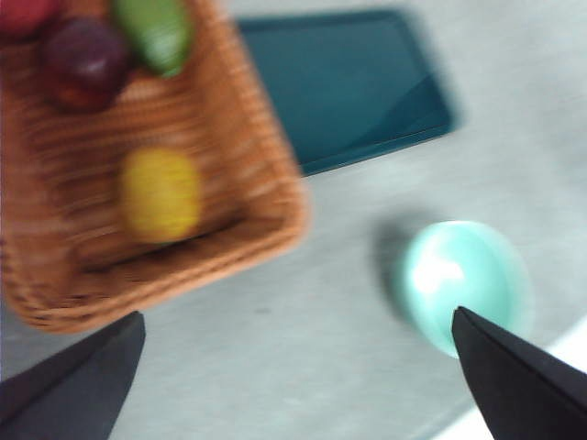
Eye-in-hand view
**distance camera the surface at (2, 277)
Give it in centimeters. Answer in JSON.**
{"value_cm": 23}

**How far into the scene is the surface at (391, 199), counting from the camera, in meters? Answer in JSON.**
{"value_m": 0.42}

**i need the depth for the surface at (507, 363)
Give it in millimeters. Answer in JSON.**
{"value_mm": 94}

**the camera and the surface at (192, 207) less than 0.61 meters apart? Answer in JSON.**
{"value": true}

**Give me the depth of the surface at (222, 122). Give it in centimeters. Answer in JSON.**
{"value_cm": 34}

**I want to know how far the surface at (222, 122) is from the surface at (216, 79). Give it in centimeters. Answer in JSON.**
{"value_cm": 3}

